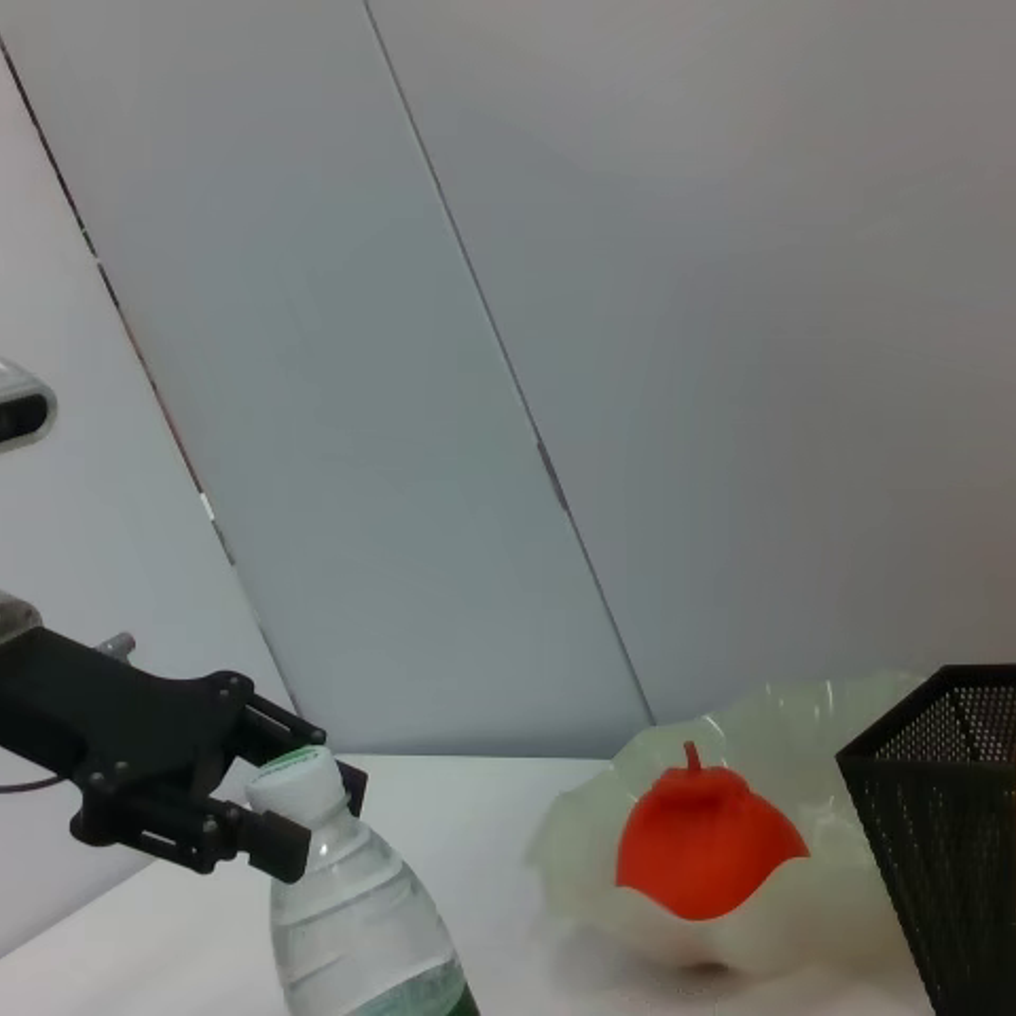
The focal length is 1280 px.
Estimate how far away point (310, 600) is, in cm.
105.9
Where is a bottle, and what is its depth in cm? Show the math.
Location: (360, 936)
Edge pixels: (271, 925), (414, 873)
Apparent span = √((414 - 271)² + (925 - 873)²) = 152 px
Real span ≈ 5.3 cm
Depth = focal length × real span / apparent span = 1280 × 5.3 / 152 = 44.6 cm
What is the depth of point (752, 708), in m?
0.678
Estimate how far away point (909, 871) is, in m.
0.437
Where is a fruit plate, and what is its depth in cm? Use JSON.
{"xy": [822, 909], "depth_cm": 50.0}
